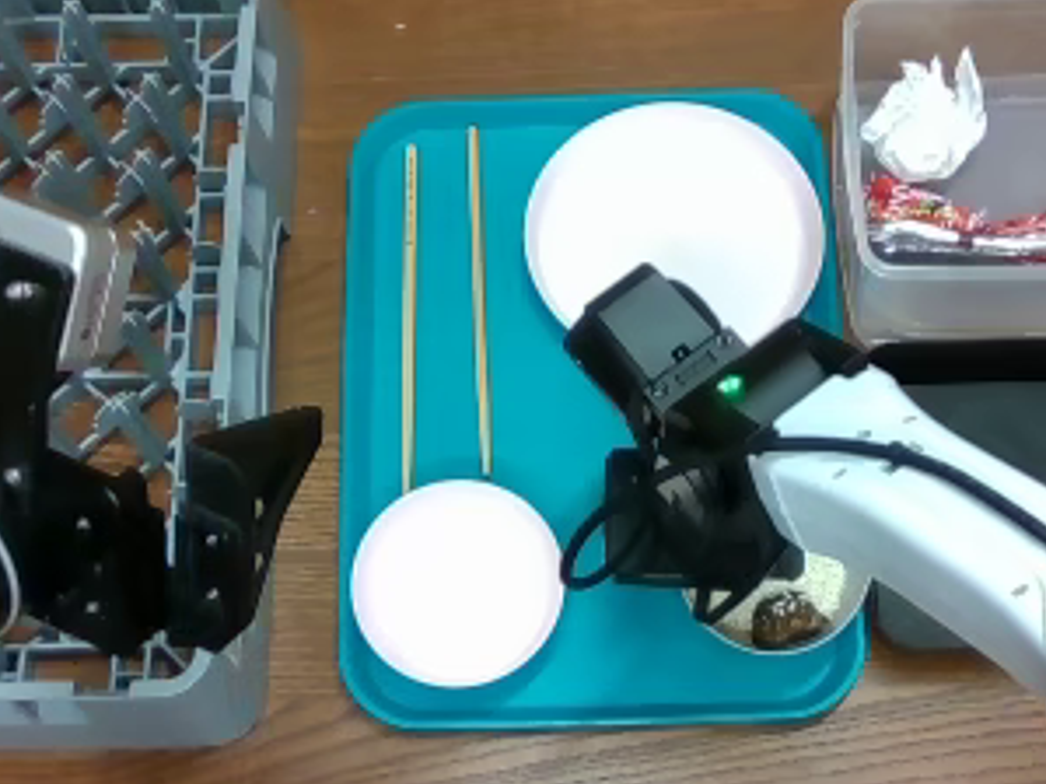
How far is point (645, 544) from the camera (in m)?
0.801
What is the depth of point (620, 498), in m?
0.807
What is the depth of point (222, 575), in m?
0.471
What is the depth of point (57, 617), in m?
0.486
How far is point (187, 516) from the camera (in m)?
0.468
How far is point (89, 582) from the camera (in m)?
0.470
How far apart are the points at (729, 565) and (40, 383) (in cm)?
36.9
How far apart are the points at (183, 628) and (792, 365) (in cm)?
26.7
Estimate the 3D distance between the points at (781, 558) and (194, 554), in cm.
40.0
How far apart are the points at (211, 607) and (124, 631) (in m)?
0.026
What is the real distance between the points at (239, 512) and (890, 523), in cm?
22.9
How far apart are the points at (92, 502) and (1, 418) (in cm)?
4.6
